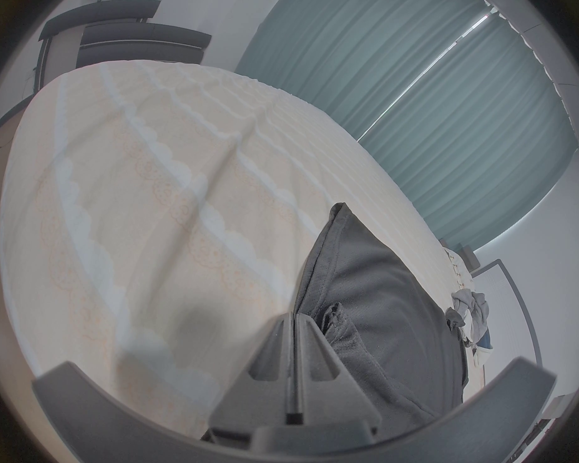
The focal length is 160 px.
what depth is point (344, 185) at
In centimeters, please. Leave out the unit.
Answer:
28.0
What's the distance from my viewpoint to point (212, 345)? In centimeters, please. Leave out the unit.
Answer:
6.7
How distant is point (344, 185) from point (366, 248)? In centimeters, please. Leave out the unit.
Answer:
13.9
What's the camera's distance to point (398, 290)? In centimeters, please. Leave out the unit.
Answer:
18.6
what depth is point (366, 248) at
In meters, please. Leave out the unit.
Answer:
0.187
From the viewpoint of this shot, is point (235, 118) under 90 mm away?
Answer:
No
